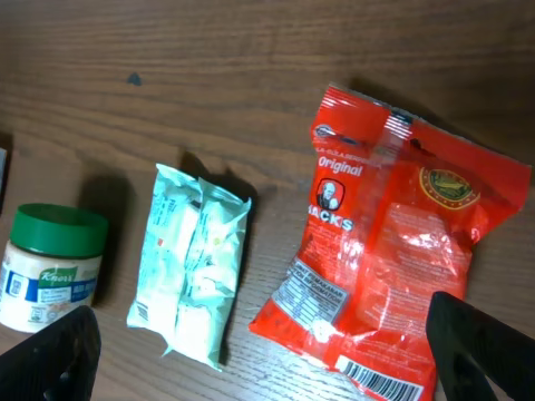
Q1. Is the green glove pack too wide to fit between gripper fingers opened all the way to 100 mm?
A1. no

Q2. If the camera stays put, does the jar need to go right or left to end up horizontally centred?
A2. right

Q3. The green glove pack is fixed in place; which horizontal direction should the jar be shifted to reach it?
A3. right

